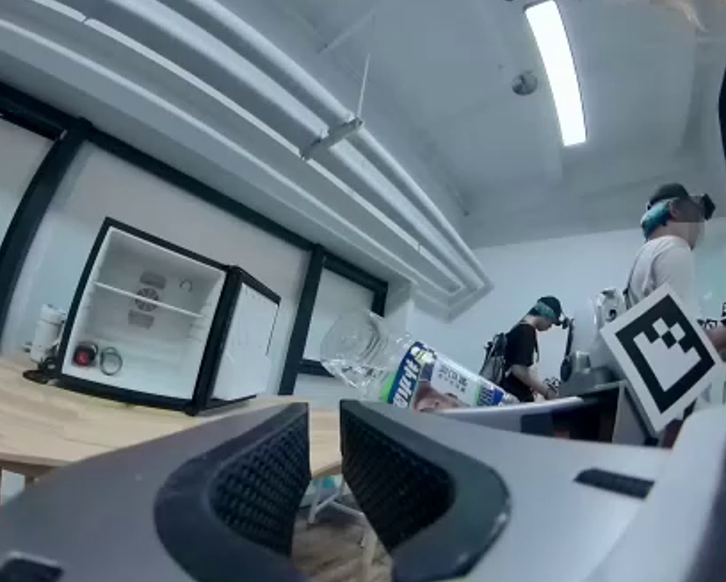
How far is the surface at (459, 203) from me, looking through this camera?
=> 333.8 centimeters.
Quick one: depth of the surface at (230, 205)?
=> 144.3 centimeters.
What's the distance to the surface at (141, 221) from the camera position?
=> 106.8 centimeters.
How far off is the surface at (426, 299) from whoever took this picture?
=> 272.2 centimeters.
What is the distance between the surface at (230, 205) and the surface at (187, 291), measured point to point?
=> 80.9 centimeters.
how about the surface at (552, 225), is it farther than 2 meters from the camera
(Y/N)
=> Y.
